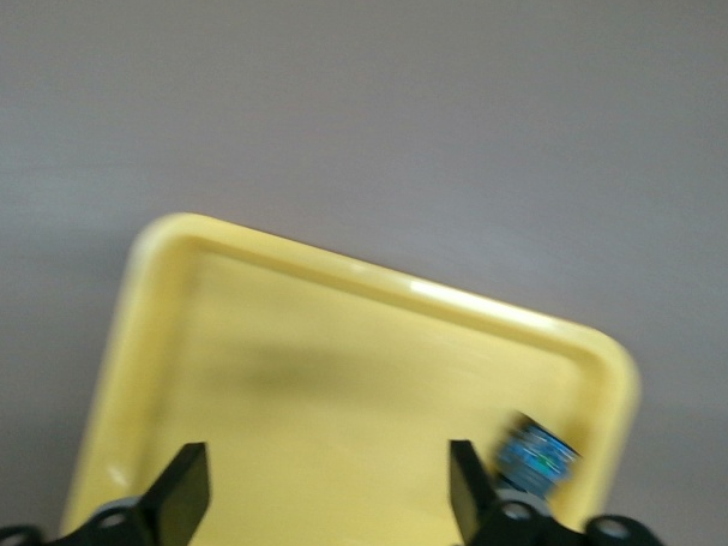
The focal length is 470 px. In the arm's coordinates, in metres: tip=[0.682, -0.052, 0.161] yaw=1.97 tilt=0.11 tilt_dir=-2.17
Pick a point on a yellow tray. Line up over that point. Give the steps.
Yellow tray: pixel (328, 372)
Spot straight below the gripper: (355, 364)
Offset right in the image ≈ -0.019 m
Offset up in the image ≈ -0.006 m
Image right, in the arm's axes = (cos(yaw), sin(yaw)) = (cos(1.97), sin(1.97)) = (-0.389, 0.921)
Image up, in the arm's axes = (-sin(yaw), cos(yaw)) = (-0.921, -0.389)
Move = offset right * image right + offset up * image up = -0.019 * (-0.389, 0.921) + (-0.006) * (-0.921, -0.389) = (0.013, -0.015) m
New position = tip + move = (0.682, -0.052) + (0.013, -0.015) = (0.695, -0.067) m
Length of the move = sqrt(0.013^2 + (-0.015)^2) = 0.01985 m
Lined up before the move (within 0.02 m)? 0.01985 < 0.02, so yes
